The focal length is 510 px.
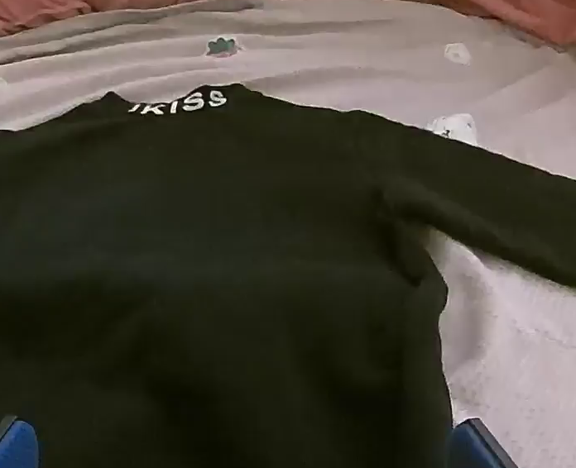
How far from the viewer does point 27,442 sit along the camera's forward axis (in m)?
0.10

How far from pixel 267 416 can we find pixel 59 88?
0.48 metres

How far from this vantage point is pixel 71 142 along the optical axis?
0.43 m

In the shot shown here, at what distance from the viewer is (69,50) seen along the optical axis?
644 millimetres

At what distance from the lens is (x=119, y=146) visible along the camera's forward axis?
16.27 inches

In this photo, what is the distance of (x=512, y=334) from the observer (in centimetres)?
24.3

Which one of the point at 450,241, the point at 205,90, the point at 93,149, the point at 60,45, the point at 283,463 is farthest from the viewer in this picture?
the point at 60,45

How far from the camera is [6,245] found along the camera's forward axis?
30.9 cm

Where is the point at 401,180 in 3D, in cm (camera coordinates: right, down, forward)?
(8.0, -3.8, 35.1)

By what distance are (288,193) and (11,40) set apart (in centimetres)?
57.5

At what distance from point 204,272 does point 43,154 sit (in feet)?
0.84

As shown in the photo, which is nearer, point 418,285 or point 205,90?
point 418,285

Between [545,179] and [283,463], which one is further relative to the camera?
[545,179]

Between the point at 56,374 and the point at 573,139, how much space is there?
1.529ft

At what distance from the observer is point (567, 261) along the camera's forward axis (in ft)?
0.94

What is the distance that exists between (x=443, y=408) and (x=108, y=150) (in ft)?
1.12

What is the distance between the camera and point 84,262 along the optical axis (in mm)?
274

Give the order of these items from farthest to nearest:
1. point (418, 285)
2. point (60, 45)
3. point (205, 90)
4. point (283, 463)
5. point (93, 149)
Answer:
1. point (60, 45)
2. point (205, 90)
3. point (93, 149)
4. point (418, 285)
5. point (283, 463)

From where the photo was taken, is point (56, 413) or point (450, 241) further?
point (450, 241)

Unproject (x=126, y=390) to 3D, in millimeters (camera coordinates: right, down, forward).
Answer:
(-72, 69, 210)

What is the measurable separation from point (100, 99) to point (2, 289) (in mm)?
285

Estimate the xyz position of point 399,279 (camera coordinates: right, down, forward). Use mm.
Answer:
(61, 24, 273)

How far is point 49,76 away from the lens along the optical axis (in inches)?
23.15
